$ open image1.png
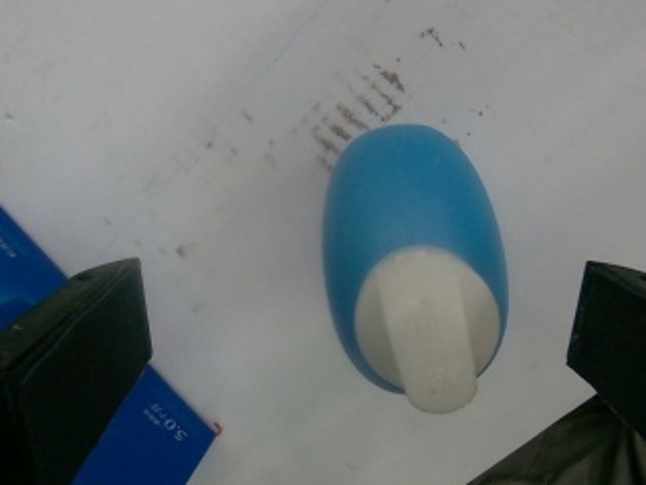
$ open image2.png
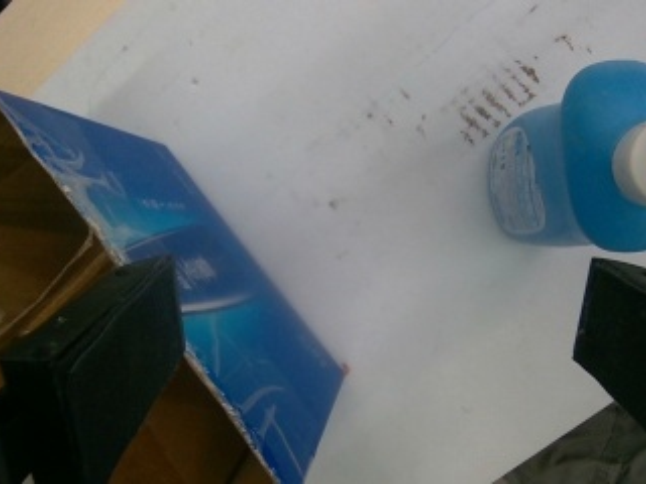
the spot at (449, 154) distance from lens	13.4 in
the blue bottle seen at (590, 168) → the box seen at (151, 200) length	9.3 in
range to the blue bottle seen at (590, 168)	6.8 in
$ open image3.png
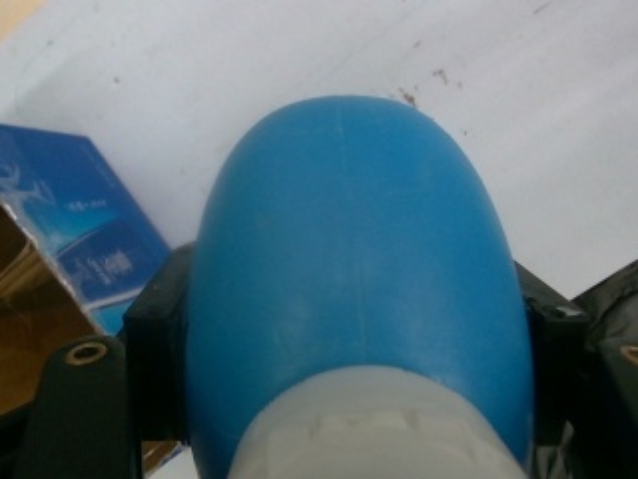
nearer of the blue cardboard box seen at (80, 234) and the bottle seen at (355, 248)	the bottle
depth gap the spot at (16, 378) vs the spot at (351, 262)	8.5 in
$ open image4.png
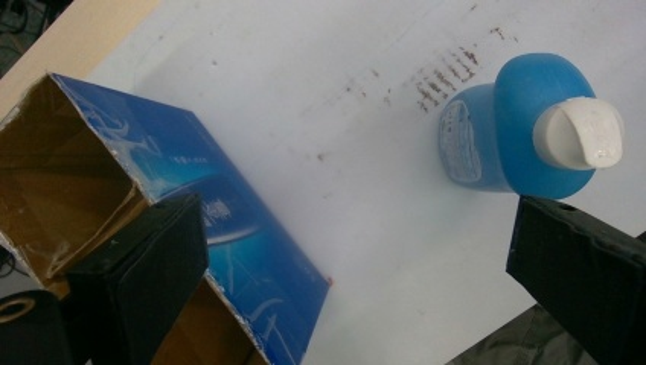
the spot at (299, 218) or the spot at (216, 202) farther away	the spot at (299, 218)
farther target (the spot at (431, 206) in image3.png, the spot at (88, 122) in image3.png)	the spot at (88, 122) in image3.png
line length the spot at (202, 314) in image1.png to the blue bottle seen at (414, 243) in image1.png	9.2 in
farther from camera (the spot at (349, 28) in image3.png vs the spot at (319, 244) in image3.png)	the spot at (349, 28) in image3.png
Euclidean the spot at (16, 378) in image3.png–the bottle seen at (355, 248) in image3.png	12.6 in
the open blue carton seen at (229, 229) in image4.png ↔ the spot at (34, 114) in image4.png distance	6.0 in
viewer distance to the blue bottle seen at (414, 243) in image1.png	4.4 in
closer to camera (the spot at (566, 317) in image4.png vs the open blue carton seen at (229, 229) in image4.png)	the spot at (566, 317) in image4.png
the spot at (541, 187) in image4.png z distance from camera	6.9 in
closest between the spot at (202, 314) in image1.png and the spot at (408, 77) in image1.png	the spot at (408, 77) in image1.png
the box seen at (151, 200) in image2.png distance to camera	10.8 in
